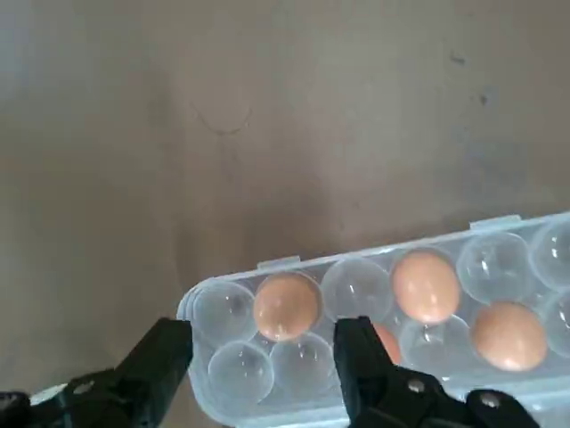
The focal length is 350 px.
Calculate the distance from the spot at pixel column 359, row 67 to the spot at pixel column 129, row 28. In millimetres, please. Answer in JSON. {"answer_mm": 177}
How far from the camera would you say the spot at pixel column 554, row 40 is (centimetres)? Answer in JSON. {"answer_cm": 23.5}
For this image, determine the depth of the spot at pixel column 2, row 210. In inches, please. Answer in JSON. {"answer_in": 11.4}
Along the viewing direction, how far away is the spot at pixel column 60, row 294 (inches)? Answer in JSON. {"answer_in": 11.5}
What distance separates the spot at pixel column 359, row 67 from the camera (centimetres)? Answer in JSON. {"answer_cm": 24.9}
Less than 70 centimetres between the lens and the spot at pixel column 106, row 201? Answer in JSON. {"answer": true}
